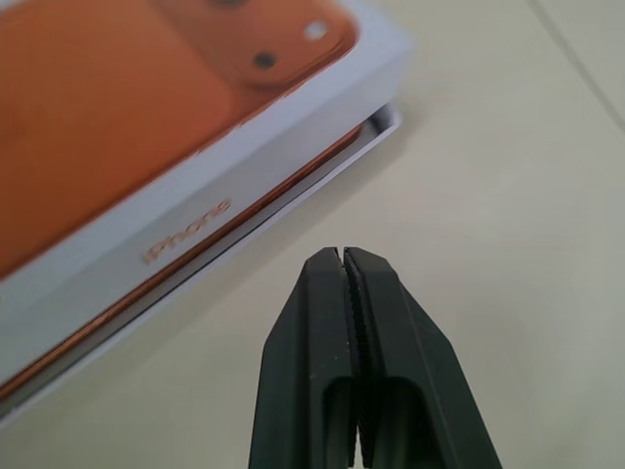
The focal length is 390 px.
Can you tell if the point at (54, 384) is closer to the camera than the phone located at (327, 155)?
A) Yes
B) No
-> A
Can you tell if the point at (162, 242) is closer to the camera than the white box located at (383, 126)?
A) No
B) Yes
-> B
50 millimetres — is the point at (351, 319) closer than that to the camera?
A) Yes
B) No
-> B
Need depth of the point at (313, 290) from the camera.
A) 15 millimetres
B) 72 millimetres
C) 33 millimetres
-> B
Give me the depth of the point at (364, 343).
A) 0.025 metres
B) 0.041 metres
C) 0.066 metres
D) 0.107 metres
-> C
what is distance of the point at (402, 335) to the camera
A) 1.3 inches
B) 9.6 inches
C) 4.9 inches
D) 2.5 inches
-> D
